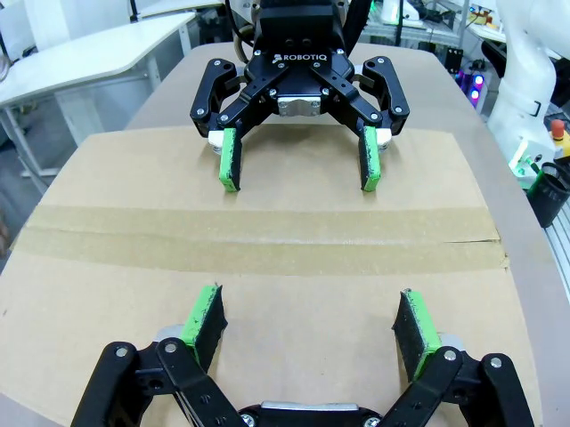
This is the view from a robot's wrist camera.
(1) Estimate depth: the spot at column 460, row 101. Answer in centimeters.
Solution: 49.4 cm
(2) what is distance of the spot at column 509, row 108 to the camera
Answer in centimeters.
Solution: 49.4 cm
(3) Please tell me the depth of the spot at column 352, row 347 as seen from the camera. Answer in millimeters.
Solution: 141 mm
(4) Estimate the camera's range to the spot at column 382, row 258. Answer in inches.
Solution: 6.8 in
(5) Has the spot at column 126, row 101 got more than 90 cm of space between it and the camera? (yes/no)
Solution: yes
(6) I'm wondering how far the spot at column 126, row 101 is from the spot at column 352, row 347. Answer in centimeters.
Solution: 199.5 cm
